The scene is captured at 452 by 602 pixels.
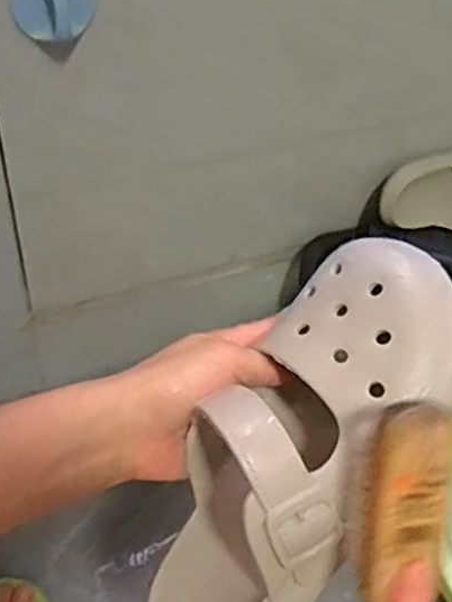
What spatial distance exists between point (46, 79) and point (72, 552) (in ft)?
1.748

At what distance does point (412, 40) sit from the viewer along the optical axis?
0.701 metres

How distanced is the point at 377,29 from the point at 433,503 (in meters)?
0.509

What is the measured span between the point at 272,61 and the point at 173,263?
0.884 feet

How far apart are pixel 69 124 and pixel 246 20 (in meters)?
0.169

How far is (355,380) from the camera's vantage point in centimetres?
33.2

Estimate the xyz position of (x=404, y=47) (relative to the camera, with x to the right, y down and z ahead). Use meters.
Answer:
(0.170, -0.241, 0.705)

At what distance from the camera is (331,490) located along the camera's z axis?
31.3 cm

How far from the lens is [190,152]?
2.273ft

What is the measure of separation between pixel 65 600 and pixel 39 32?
23.41 inches

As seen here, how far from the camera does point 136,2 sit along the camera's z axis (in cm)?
53.0

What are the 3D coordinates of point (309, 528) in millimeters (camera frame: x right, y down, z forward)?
(38, 105, 309)

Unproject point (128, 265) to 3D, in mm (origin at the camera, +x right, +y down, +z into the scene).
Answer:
(-114, -39, 795)

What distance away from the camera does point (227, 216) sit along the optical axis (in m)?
0.800

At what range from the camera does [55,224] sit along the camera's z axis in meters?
0.682

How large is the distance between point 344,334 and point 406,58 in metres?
0.464

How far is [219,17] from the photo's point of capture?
0.576m

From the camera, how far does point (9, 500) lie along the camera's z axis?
1.043 ft
